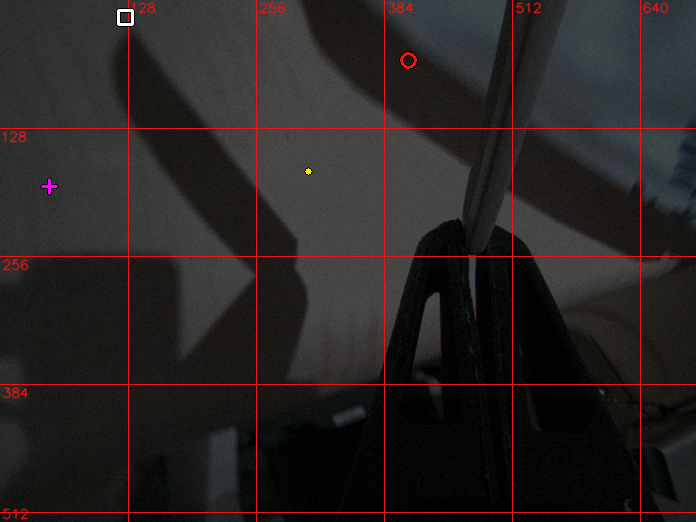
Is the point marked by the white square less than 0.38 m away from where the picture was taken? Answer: Yes
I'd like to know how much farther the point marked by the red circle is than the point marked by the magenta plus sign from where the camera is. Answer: 0.043 m
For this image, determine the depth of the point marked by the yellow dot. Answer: 0.269 m
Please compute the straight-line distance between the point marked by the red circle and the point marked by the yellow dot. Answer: 0.073 m
